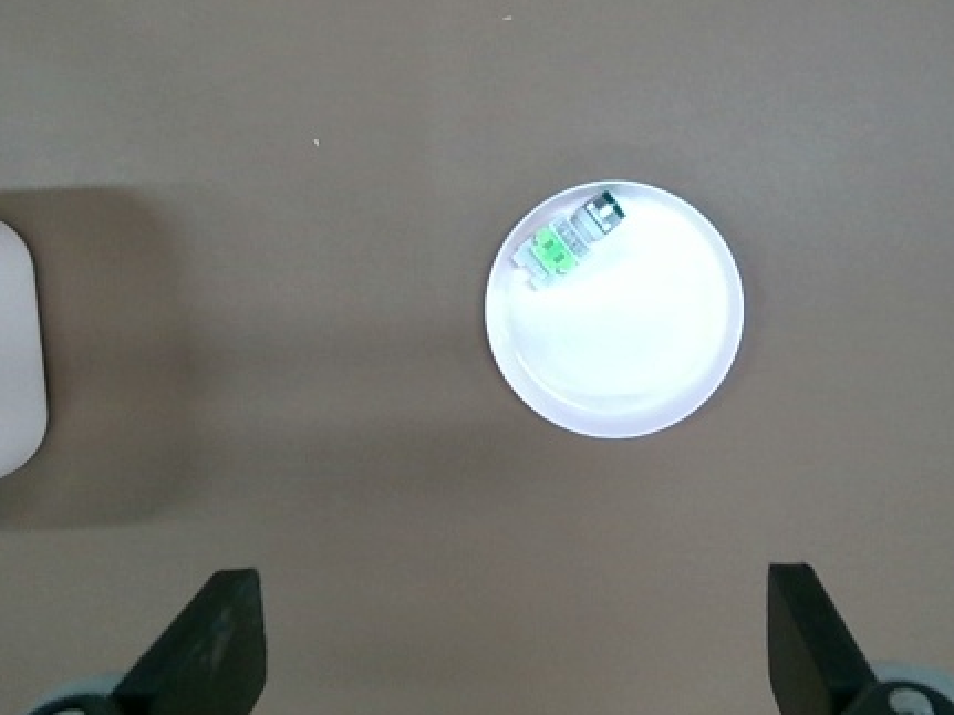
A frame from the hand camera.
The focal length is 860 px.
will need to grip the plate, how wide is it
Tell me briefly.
Edge to edge, the plate spans 7 inches.
